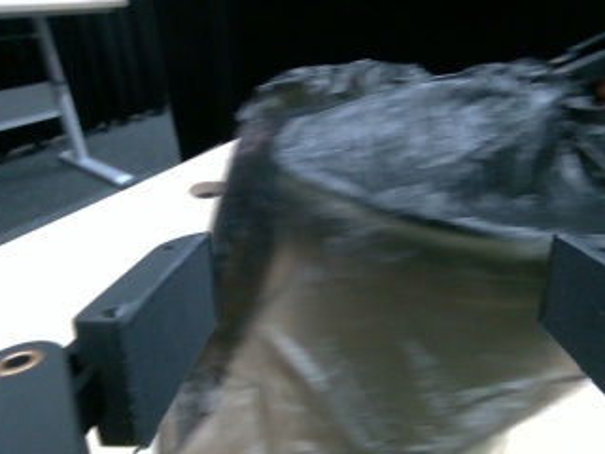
So how far away from us is the spot at (229, 40) in this picture?
(A) 1.59 meters
(B) 1.06 meters
(A)
distance camera the spot at (352, 27)
(A) 1.99 meters
(B) 1.41 meters
(B)
Work out how far the spot at (110, 110) is from the spot at (93, 65).
(A) 0.15 meters
(B) 0.26 meters
(B)
